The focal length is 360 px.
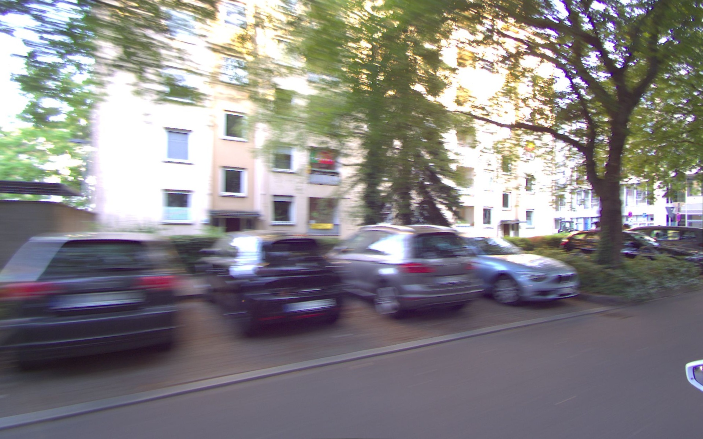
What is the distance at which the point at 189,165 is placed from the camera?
56.6 ft

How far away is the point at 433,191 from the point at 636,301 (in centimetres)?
1051

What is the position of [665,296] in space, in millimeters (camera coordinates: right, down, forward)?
(7217, 1653, 8346)

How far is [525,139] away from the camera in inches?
533

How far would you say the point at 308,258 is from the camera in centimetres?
517

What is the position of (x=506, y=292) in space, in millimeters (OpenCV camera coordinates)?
(3130, 1400, 7409)

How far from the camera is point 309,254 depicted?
5292 mm

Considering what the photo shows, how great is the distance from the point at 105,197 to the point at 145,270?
14391 millimetres

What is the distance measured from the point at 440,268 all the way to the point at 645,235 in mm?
11913

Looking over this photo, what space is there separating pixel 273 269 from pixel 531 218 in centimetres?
3054

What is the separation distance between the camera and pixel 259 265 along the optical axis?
4935mm

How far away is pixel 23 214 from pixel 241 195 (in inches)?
432

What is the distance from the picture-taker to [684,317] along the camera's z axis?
20.7 ft

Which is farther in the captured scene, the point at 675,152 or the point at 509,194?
the point at 509,194

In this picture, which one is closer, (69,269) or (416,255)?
(69,269)

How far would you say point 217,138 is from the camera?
18.2m

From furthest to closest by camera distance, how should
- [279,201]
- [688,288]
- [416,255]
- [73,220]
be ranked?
[279,201] > [73,220] > [688,288] > [416,255]

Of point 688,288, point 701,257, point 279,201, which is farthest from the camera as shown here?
point 279,201

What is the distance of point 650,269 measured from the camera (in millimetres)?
10441

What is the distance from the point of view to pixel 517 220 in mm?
29675

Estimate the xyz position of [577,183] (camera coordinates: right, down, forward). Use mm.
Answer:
(9362, -1559, 15135)

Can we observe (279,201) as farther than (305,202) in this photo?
Yes

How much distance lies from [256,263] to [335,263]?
4.11 feet
